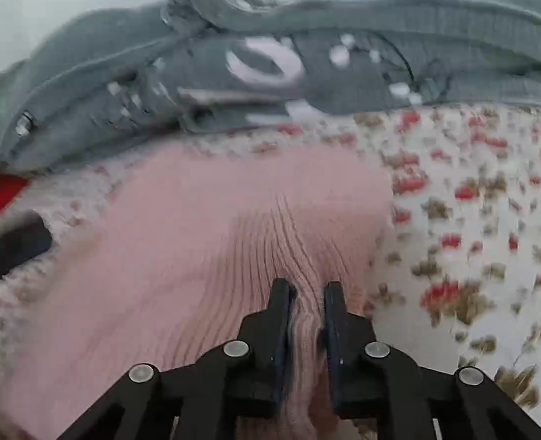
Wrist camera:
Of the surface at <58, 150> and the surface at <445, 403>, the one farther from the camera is the surface at <58, 150>.
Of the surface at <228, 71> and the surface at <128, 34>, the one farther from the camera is the surface at <128, 34>.
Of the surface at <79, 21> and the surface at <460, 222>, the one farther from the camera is the surface at <79, 21>.
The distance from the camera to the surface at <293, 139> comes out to 33.5 cm.
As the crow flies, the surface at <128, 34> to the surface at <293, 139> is 37.3 cm.
